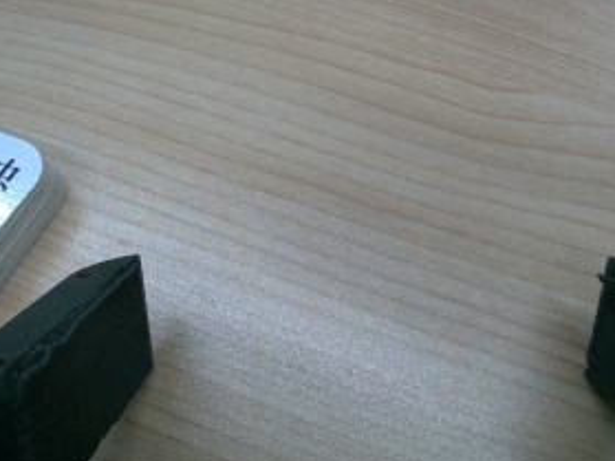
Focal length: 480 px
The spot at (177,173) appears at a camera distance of 12.0 cm.
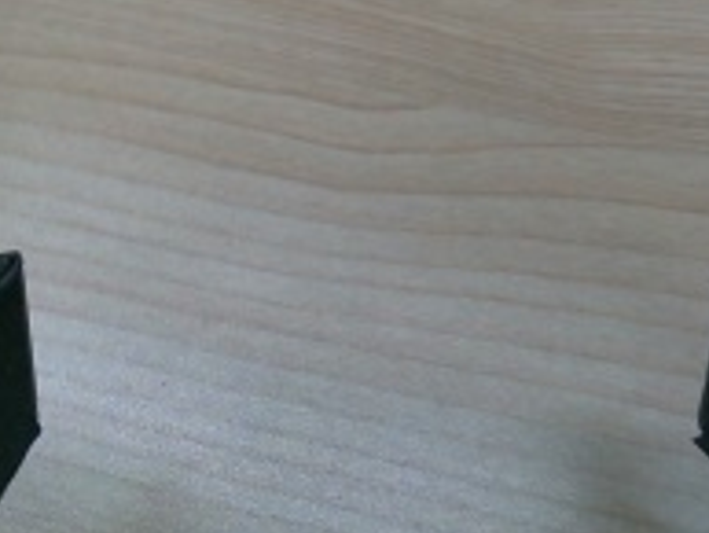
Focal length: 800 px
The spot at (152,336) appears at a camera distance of 13.1 cm.
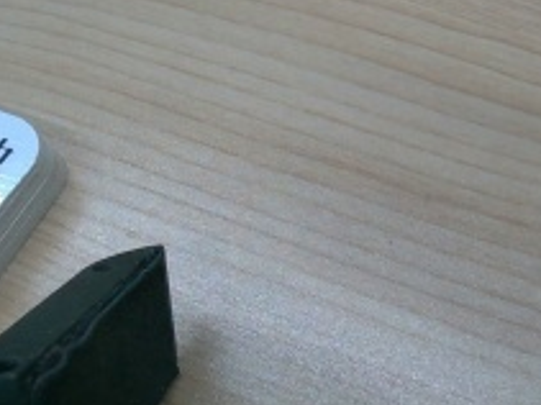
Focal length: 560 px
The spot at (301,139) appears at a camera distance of 12.3 cm.
